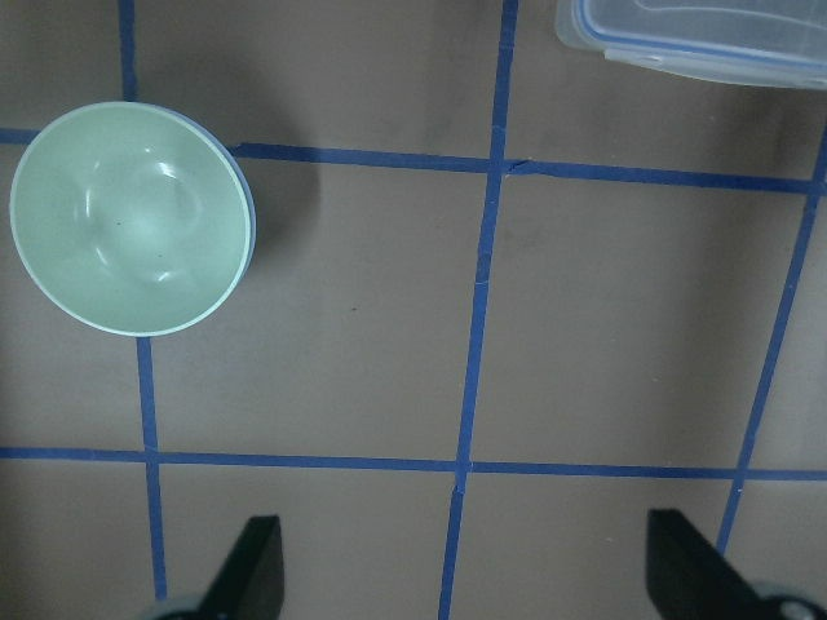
[request] I'm wondering whether the green bowl at pixel (133,213) is less wide than 10 cm.
[reply] No
[request] What is the depth value of the green bowl at pixel (133,213)? (in cm)
[reply] About 40.5 cm
